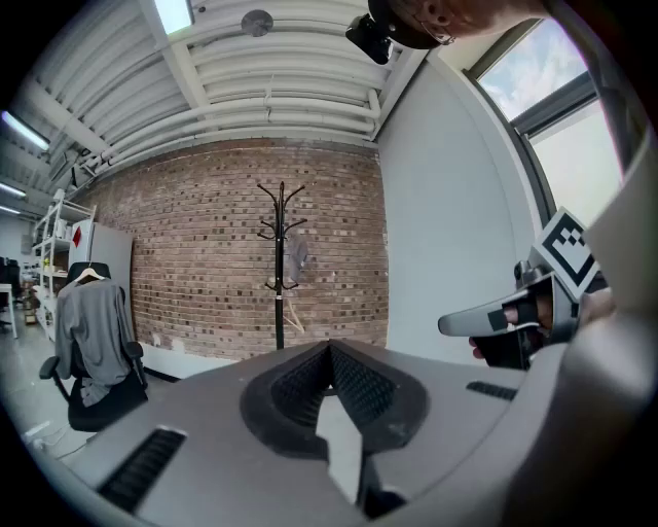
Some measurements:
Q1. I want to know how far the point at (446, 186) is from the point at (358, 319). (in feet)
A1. 4.2

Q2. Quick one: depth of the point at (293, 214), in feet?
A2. 4.4

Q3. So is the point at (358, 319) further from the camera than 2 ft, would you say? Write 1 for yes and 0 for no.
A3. 1

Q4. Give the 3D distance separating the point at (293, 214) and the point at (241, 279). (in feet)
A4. 2.4

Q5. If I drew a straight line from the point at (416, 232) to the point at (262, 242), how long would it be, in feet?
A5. 4.2

